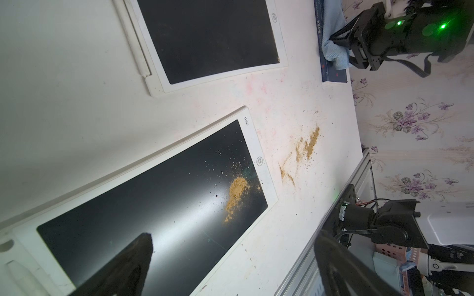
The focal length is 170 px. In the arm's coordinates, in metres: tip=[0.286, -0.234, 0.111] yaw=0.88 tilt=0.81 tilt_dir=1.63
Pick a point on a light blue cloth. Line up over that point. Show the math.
Light blue cloth: pixel (336, 53)
Spot straight below the gripper: (174, 200)
Offset right in the picture: about 0.351 m
Offset up in the picture: about 0.259 m
Picture right, in the arm's axes = (cos(yaw), sin(yaw)) = (cos(0.88), sin(0.88)) = (0.637, 0.771)
Picture up, in the arm's axes = (-sin(yaw), cos(yaw)) = (-0.771, 0.637)
Move = offset right * picture right + offset up * picture up = 0.351 * (0.637, 0.771) + 0.259 * (-0.771, 0.637) = (0.024, 0.436) m
Goal = tip + move = (0.286, -0.234) + (0.024, 0.436) = (0.310, 0.202) m
Distance to move = sqrt(0.024^2 + 0.436^2) = 0.437 m
Lined up before the move (within 0.02 m)? 0.437 >= 0.02, so no
